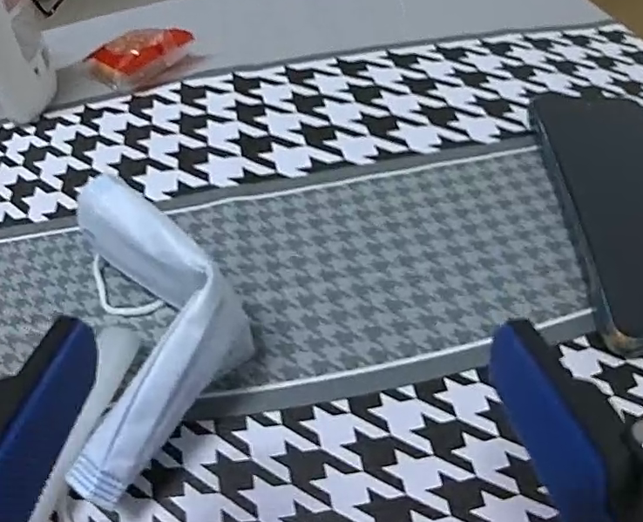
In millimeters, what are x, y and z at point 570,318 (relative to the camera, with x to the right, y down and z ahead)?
(101, 26, 201)

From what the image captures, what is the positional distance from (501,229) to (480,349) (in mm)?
64

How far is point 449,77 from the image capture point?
318 mm

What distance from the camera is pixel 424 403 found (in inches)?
7.32

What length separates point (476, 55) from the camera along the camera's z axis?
334mm

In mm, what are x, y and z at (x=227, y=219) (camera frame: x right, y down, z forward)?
(-45, -20, 252)

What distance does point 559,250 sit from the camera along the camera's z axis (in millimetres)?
223

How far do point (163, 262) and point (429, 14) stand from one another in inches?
12.14

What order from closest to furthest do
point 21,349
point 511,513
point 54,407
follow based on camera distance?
point 54,407 → point 511,513 → point 21,349

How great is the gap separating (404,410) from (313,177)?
5.13 inches

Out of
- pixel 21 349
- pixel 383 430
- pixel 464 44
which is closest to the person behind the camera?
pixel 383 430

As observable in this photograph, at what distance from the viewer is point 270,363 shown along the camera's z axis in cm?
20.2

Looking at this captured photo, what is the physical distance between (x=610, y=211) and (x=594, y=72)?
0.152 m

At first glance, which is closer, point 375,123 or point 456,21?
point 375,123

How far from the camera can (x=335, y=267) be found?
22.9 cm

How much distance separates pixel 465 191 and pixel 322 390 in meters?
0.122

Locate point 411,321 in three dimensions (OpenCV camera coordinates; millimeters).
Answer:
(35, 24, 208)

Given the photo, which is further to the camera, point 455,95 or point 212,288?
point 455,95

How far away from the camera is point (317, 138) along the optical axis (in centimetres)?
28.7

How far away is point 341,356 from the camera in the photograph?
0.660ft

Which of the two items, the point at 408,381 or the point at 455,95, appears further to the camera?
the point at 455,95

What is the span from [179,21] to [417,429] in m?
0.380

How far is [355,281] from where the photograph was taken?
0.224m
